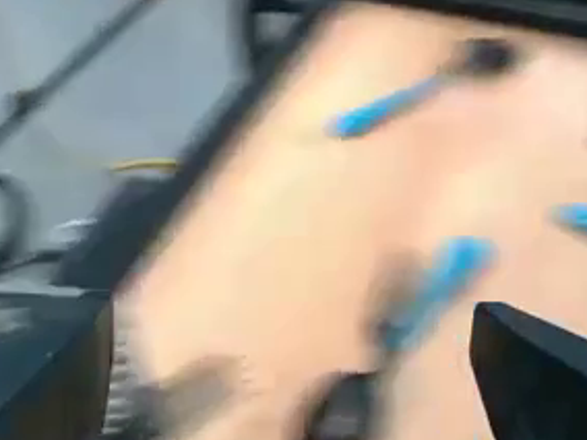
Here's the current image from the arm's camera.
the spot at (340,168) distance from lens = 51.1 cm
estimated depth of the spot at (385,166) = 51.2 cm
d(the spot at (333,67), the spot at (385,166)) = 13.5 cm
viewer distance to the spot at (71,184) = 164.4 cm
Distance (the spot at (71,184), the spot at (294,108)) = 121.7 cm
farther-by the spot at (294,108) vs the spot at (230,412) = 18.6 cm
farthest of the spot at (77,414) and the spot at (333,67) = The spot at (333,67)
